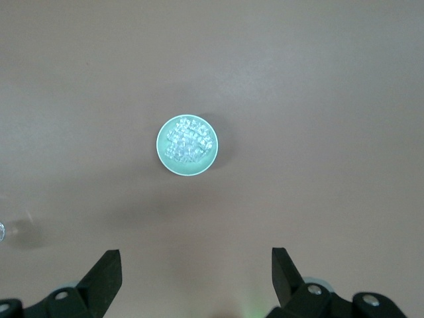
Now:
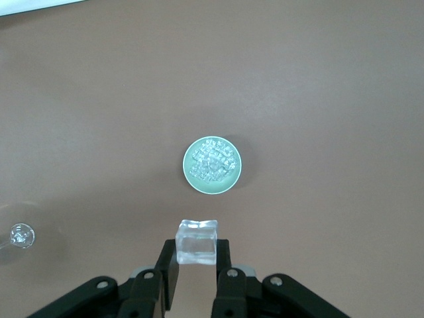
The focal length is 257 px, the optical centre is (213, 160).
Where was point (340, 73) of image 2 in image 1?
[317, 43]
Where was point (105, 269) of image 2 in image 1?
[85, 258]
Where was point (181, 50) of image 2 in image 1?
[147, 22]
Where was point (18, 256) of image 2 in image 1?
out of view
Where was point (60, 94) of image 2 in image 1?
[18, 76]
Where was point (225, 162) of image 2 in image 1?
[201, 142]
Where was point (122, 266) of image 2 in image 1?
[101, 255]
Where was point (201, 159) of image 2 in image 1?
[175, 140]
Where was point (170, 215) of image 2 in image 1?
[148, 200]
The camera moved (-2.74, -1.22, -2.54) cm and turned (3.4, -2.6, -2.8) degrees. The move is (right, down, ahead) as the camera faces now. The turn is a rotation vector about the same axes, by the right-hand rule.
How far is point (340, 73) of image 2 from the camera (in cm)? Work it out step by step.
Same point in image 1: (317, 43)
Lens distortion: small
Corrected for the turn = (317, 43) rotated by (-3.4, 2.6, 2.8) degrees = (333, 64)
Disparity in y = 64 - 73 = -9 px, too small to triangulate
Estimated depth ~ 59.9 cm
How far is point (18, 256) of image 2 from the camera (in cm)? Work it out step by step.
Same point in image 1: out of view, so can't triangulate
Estimated depth ~ 70.2 cm
